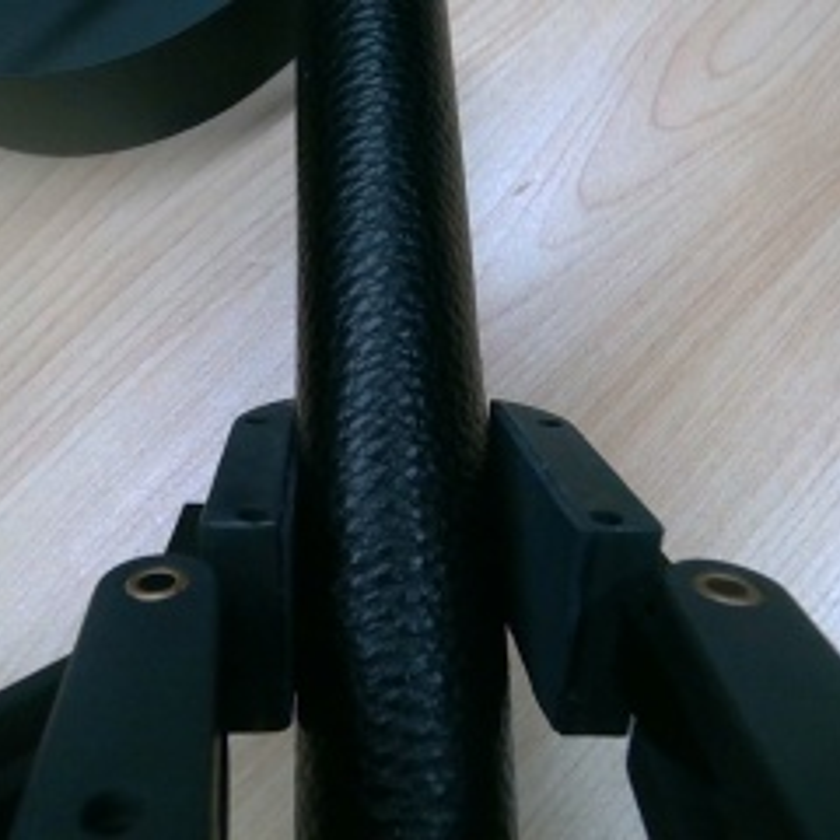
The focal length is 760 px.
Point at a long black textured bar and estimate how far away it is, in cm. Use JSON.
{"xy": [400, 673], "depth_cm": 7.9}
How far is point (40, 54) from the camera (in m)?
0.240
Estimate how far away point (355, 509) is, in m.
0.087
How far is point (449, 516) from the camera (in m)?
0.087
